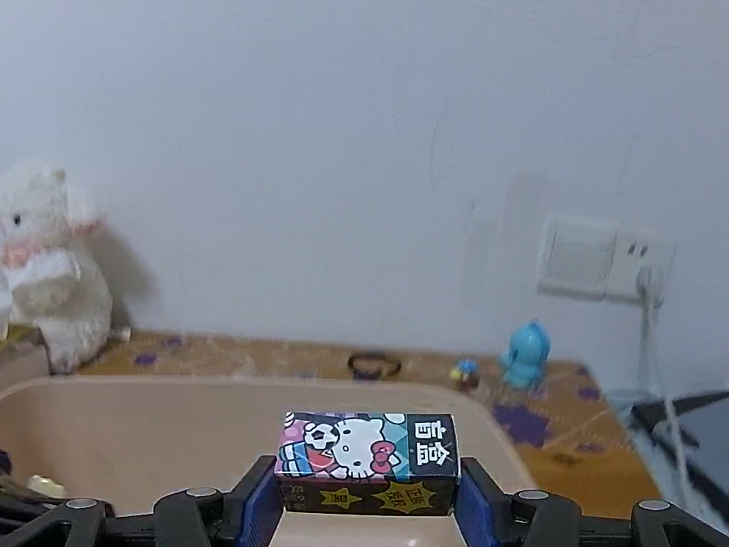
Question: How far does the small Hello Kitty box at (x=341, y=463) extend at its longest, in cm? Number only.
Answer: 4.2

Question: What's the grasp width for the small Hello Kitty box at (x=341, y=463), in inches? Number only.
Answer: 1.0

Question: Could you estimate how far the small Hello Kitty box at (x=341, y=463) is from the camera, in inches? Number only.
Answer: 4.9

